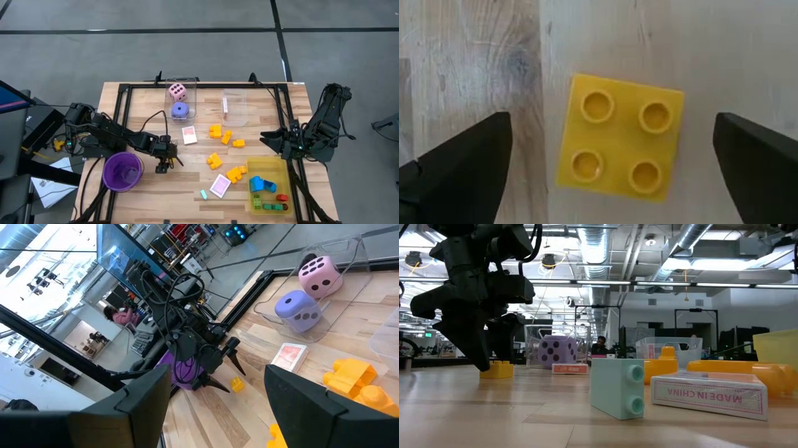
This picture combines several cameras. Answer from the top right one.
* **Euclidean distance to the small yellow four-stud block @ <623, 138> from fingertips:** 0.008 m.
